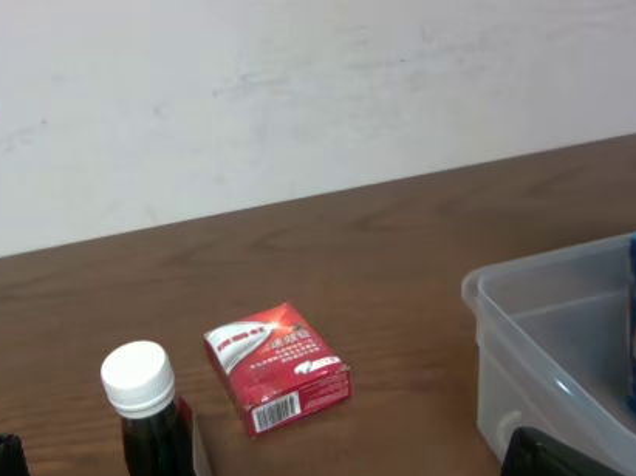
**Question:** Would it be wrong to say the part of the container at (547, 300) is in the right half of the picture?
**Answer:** no

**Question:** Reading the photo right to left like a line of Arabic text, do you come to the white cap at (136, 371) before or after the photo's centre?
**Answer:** after

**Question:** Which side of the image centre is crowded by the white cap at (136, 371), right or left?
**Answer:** left

